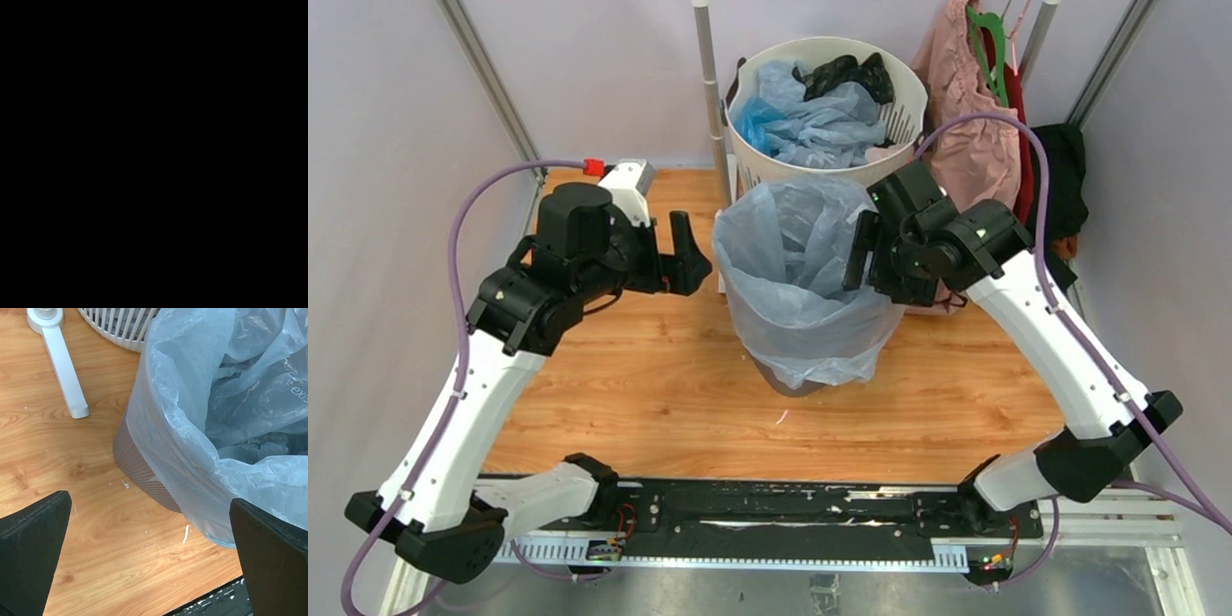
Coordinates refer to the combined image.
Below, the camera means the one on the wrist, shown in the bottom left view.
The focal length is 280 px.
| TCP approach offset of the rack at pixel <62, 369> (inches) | 13 |
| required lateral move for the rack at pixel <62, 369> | left |
